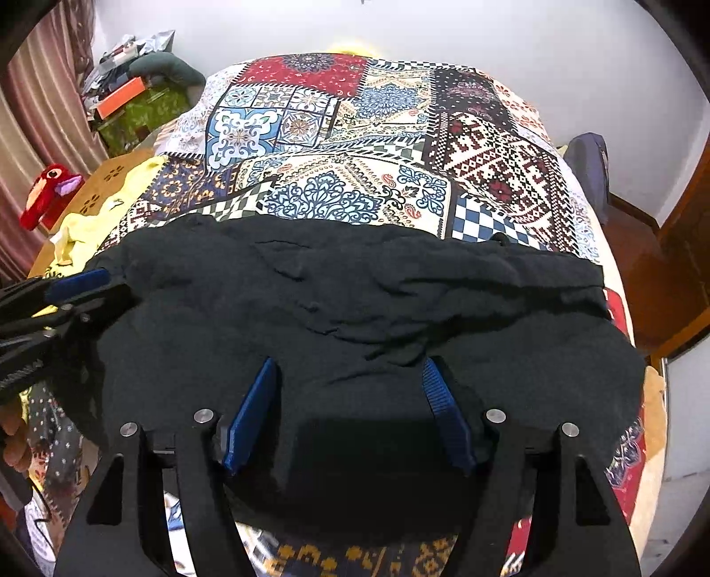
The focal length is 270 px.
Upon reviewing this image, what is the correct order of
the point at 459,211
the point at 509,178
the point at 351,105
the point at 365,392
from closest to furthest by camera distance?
the point at 365,392, the point at 459,211, the point at 509,178, the point at 351,105

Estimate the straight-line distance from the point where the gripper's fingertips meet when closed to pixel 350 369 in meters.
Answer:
0.010

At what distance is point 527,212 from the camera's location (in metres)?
0.292

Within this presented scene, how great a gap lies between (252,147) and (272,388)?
419 mm

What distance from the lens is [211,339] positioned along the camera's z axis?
127 mm

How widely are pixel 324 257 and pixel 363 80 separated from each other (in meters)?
0.505

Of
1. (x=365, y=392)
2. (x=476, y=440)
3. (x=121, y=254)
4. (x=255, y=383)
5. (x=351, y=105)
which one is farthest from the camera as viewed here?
(x=351, y=105)

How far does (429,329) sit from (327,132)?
397 mm

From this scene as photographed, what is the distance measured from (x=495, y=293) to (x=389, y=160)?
192 millimetres

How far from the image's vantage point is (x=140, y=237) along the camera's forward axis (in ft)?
0.469

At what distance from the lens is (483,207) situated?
0.241 metres

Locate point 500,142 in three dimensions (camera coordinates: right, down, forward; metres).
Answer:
(0.223, -0.220, 0.308)

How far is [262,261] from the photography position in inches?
5.62

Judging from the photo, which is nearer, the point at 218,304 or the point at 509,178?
the point at 218,304

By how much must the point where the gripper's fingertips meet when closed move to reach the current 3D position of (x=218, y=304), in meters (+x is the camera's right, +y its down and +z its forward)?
(-0.069, -0.031, 0.004)

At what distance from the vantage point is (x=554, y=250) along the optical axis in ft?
0.854

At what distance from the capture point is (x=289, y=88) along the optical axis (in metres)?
0.384

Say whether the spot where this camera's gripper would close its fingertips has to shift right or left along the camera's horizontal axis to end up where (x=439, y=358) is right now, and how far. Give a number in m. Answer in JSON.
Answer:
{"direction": "right", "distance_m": 0.036}

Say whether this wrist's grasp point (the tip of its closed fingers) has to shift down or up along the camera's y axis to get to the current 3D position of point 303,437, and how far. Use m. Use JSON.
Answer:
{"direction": "down", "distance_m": 0.022}

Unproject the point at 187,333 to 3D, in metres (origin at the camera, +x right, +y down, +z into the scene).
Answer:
(-0.085, 0.021, 0.127)

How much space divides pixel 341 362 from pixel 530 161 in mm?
402

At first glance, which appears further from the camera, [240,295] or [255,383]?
[240,295]

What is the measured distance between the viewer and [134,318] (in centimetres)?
13.0

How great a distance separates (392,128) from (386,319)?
1.101ft

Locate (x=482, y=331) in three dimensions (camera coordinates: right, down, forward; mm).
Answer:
(70, 19, 128)

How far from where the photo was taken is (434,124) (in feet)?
1.063

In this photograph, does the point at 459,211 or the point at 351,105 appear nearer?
the point at 459,211
